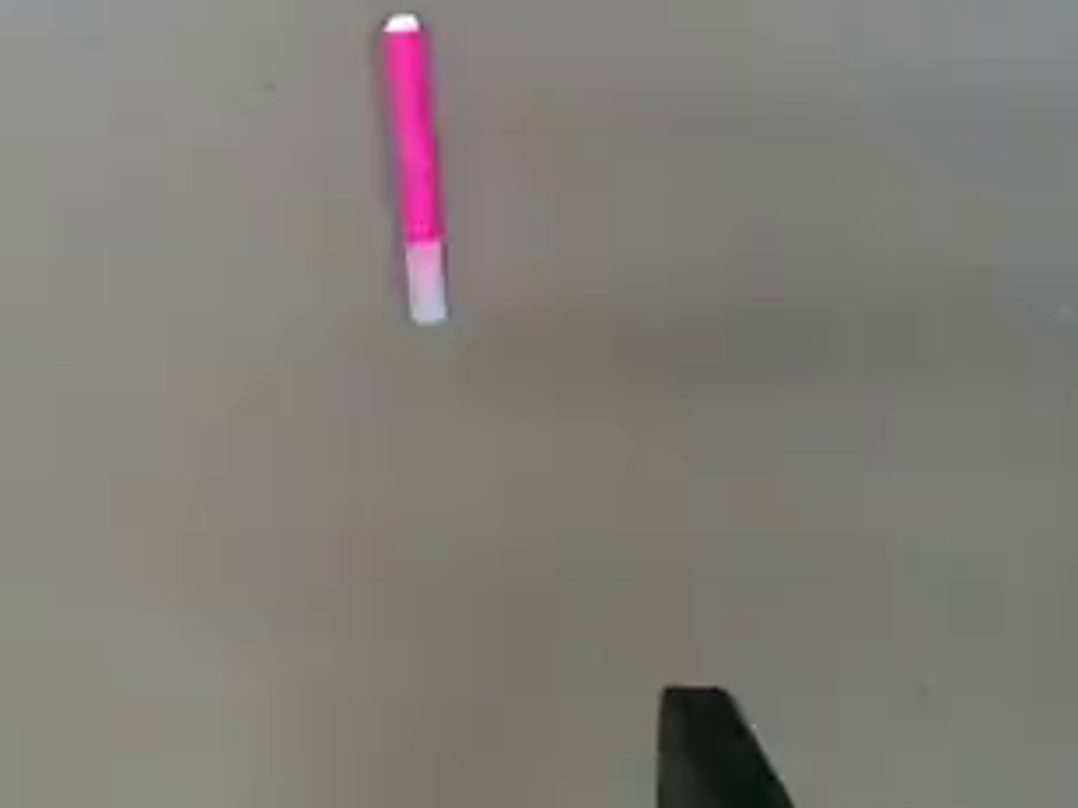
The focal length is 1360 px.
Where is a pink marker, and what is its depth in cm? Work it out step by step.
Pixel: (400, 36)
Edge pixels: (402, 14), (429, 325)
Size in the image = sqrt((429 - 402)**2 + (325 - 14)**2) = 312 px
Physical size ~ 13.5 cm
Depth = focal length * physical size / size in the image = 1360 * 13.5 / 312 = 58.8 cm
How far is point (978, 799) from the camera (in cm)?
65.9
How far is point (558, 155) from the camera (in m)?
0.591
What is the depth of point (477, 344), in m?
0.609
